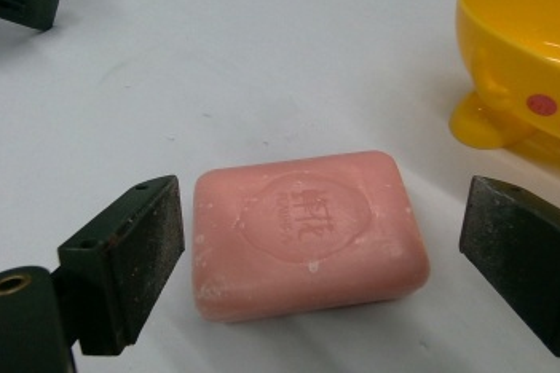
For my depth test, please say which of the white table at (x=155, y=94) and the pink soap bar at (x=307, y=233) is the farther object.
Farther: the white table

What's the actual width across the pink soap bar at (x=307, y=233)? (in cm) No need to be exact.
Close to 5 centimetres.

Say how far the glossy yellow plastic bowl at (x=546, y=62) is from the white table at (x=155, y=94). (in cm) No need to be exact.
My estimate is 18 centimetres.

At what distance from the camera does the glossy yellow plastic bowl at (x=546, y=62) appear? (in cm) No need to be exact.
I'd say 11 centimetres.

